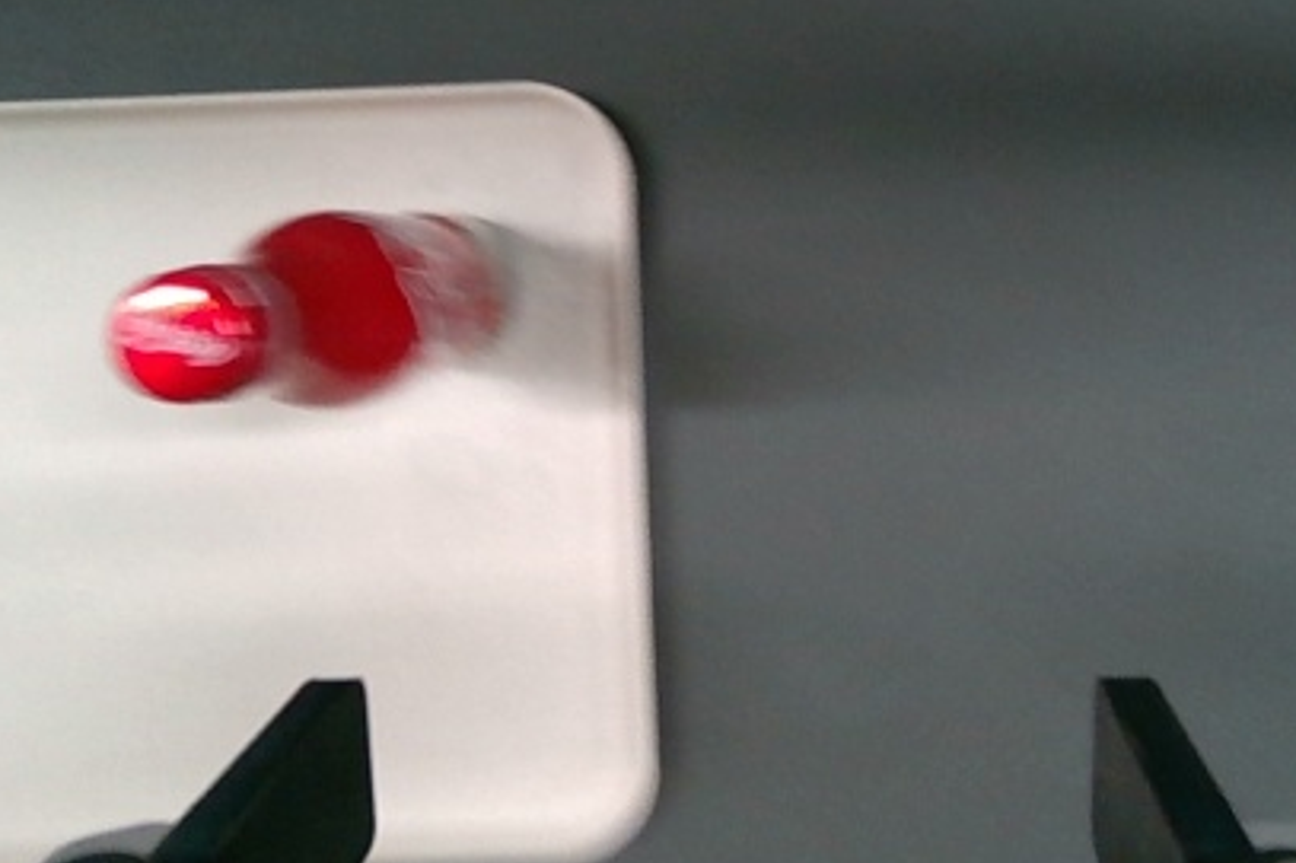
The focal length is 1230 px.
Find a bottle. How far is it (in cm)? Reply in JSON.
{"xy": [329, 304], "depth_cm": 27.1}
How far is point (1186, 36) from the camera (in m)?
0.427
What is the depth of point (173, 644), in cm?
42.1
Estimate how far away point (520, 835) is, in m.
0.426
